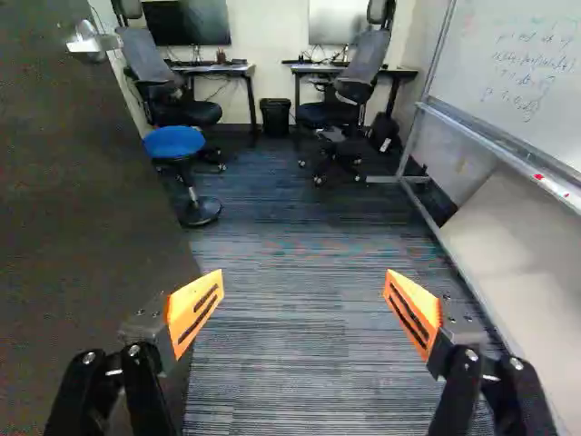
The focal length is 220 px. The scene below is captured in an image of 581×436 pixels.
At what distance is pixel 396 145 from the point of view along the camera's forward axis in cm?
244.1

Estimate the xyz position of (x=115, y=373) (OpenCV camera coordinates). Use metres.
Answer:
(-0.087, 0.069, 0.099)

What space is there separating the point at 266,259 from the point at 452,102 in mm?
1349

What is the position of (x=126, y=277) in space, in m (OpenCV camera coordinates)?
(-0.413, 0.120, 0.512)

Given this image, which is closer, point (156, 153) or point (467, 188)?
point (156, 153)

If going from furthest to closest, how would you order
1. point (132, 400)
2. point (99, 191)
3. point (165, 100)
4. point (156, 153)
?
point (165, 100) > point (156, 153) > point (99, 191) > point (132, 400)

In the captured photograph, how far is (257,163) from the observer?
2.18 meters

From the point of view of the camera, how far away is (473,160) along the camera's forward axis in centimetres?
136.4

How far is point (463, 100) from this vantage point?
108.1cm

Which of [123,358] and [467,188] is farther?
[467,188]

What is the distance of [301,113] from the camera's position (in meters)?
1.73

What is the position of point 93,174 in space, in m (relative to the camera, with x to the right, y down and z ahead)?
(-0.410, -0.105, 0.424)

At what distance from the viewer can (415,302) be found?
5.38 inches

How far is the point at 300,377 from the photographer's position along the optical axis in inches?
32.40

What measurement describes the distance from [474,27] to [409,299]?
1515mm

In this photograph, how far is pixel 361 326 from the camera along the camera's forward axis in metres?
0.97

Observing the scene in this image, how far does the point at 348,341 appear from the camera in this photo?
0.92 meters

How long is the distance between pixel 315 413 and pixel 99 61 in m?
1.16

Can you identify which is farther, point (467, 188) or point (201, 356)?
point (467, 188)

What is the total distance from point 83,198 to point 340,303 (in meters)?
1.00

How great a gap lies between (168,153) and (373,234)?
1281mm

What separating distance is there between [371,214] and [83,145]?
1518 millimetres

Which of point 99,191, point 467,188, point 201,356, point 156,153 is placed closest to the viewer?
point 99,191
